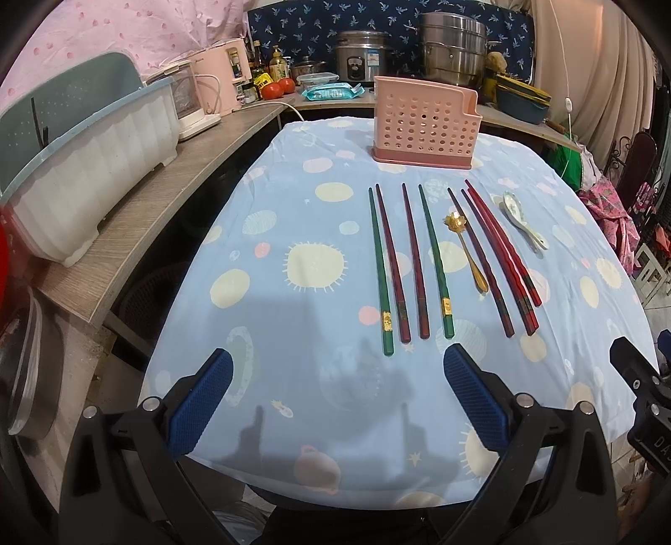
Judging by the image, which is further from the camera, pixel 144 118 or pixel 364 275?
pixel 144 118

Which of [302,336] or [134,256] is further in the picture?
[134,256]

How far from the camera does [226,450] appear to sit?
15.2 cm

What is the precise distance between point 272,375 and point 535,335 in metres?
0.251

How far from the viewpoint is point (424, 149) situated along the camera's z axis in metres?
0.382

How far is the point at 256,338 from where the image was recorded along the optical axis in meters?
0.217

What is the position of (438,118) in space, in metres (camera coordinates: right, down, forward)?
(0.162, -0.246, 0.335)

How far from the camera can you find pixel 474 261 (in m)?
0.260

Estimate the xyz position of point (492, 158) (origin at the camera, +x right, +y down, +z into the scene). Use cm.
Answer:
(33.4, -24.3, 43.8)

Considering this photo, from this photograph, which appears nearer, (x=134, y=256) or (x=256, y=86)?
(x=134, y=256)

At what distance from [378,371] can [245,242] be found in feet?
0.685

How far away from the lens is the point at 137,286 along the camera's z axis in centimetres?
45.5

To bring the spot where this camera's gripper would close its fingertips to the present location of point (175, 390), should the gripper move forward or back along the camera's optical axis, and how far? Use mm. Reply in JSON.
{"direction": "back", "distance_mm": 59}

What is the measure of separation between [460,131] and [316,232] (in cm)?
30.3

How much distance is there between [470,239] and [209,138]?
1.833ft

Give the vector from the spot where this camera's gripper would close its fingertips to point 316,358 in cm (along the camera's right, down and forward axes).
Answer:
(-1.6, 3.6, 7.3)

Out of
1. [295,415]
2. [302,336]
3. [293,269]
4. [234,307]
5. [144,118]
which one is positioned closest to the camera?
[295,415]

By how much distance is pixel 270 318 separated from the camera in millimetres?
230

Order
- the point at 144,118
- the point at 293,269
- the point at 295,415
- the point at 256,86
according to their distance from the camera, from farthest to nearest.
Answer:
the point at 256,86, the point at 144,118, the point at 293,269, the point at 295,415

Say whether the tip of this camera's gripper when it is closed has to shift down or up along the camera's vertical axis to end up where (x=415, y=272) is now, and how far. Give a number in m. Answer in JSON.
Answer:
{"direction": "up", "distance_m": 0.034}

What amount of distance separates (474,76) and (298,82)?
0.684 meters

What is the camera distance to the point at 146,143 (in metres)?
0.320

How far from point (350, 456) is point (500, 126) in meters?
0.980

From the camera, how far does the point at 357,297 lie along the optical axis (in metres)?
0.240

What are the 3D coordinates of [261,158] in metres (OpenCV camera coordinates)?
(-0.145, -0.220, 0.452)

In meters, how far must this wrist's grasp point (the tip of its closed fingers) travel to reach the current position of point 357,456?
0.100

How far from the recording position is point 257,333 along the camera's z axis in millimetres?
220
